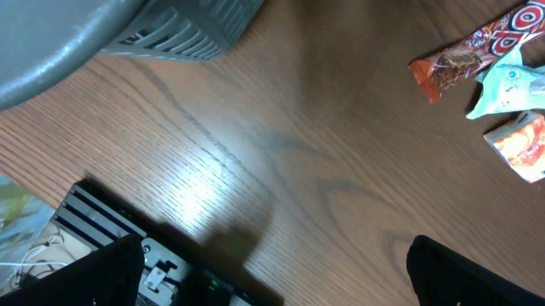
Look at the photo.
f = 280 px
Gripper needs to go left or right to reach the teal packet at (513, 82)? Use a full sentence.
The lateral correction needed for the teal packet at (513, 82) is to the right.
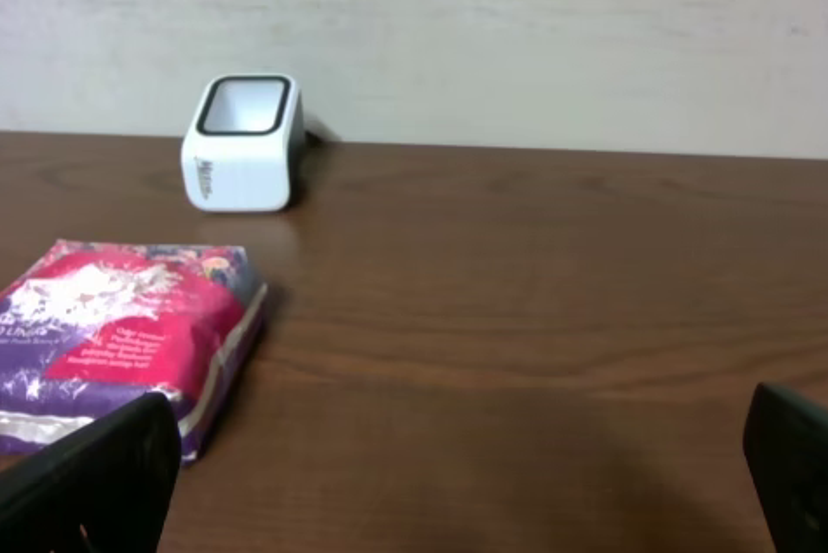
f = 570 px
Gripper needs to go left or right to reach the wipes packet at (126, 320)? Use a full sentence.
The lateral correction needed for the wipes packet at (126, 320) is to the left.
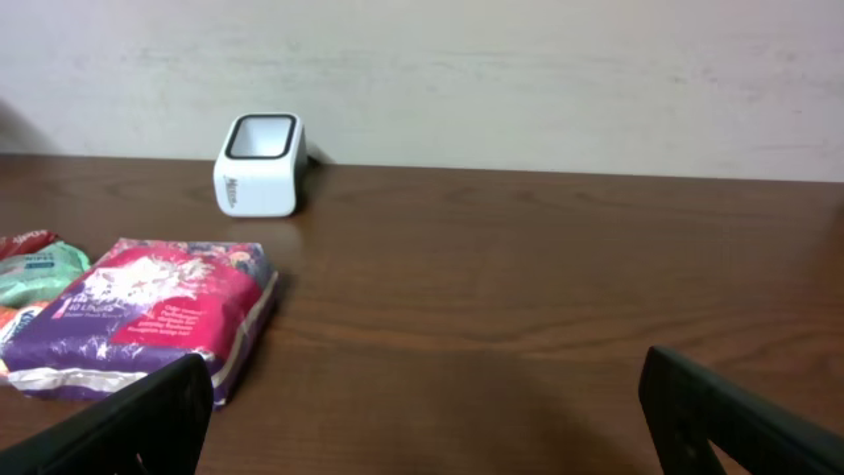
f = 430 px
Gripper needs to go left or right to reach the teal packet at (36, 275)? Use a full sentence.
The lateral correction needed for the teal packet at (36, 275) is to the left.
